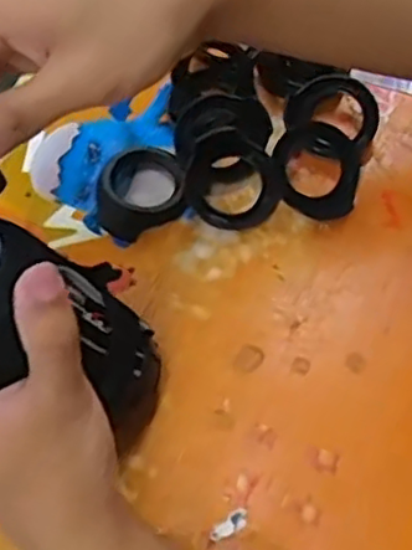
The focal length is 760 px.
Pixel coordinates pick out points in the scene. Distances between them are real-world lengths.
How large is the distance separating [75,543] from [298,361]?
16.7 cm

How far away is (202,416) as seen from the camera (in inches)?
18.70

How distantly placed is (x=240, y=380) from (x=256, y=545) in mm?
89

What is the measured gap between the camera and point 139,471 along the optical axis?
46.6 cm

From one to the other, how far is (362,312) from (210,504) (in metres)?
0.142

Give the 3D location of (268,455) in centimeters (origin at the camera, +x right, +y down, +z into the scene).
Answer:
(3.8, 10.1, 46.2)

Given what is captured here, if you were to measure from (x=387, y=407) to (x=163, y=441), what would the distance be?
0.133 metres

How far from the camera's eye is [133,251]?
0.521 meters

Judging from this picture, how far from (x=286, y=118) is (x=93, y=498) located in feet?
0.946

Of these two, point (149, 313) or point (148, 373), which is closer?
point (148, 373)

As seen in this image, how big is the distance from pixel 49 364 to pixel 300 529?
17.9 cm

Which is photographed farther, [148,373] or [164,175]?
[164,175]

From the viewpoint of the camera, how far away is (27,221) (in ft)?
1.781

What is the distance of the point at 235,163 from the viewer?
522 mm

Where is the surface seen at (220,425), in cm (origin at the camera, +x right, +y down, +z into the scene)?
(1.1, 8.5, 47.2)

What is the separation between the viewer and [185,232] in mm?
522

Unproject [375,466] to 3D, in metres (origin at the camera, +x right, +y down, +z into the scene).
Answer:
(0.099, 0.108, 0.455)

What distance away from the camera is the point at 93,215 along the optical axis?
52.9cm

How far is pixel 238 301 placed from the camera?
0.497 metres

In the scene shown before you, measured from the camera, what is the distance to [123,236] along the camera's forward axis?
524mm

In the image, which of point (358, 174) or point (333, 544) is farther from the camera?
point (358, 174)
